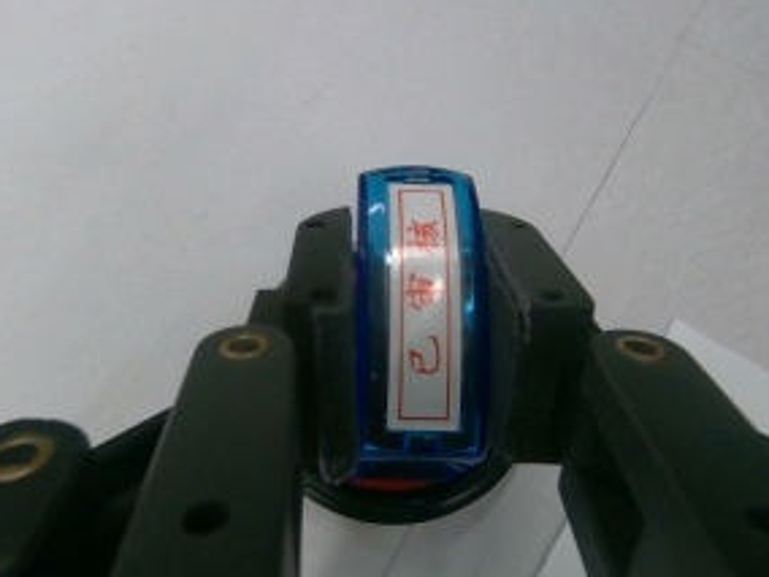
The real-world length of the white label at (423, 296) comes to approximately 0.043 m.
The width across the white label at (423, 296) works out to 0.012 m.
